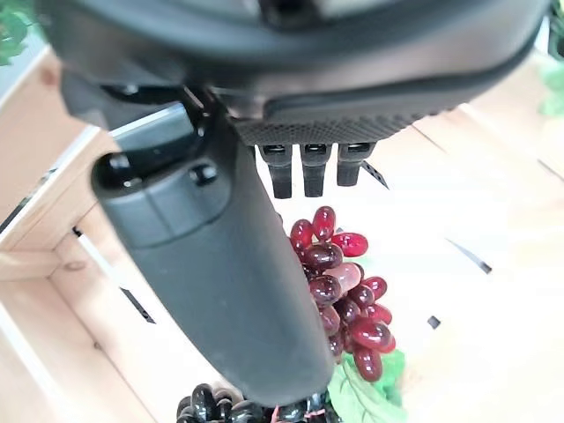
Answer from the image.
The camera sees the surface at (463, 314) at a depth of 8 in.
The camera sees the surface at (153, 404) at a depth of 10 in.
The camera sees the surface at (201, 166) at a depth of 2 in.
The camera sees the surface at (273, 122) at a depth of 3 in.
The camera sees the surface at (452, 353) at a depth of 8 in.
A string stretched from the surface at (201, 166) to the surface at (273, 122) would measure 1 in.
